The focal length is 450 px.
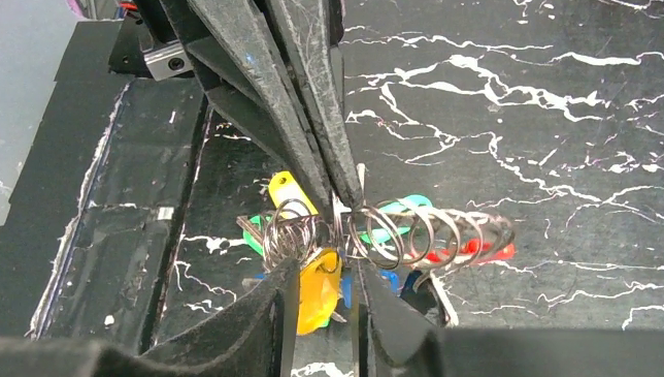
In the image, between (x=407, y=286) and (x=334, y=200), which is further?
(x=407, y=286)

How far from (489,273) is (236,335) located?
21.4 cm

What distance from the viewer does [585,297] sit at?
251 mm

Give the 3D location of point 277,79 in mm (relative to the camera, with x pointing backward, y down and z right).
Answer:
(-125, -30, -15)

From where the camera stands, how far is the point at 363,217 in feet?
0.466

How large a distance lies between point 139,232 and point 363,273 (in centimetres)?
21.8

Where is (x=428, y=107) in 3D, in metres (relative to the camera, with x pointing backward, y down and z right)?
(-0.322, -0.057, 0.069)

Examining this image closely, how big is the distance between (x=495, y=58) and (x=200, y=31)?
25.2cm

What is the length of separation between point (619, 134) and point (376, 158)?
166mm

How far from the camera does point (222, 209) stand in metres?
0.297

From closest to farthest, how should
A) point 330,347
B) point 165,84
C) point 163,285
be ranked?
1. point 330,347
2. point 163,285
3. point 165,84

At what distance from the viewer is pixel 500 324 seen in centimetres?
25.6

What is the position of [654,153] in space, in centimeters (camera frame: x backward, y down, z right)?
(-29.1, -2.3, 21.5)

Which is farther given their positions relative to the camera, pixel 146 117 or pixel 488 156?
pixel 146 117

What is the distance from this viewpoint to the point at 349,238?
0.136 meters

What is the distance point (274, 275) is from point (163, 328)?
0.173 meters

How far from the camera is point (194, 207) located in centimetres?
29.9

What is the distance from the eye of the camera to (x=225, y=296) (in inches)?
10.58

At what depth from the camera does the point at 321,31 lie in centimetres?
12.4

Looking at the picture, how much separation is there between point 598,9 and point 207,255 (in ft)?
1.148

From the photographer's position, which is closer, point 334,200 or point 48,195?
point 334,200

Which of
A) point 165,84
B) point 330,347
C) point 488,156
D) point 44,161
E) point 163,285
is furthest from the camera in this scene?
point 165,84

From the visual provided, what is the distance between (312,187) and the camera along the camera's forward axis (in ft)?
0.432
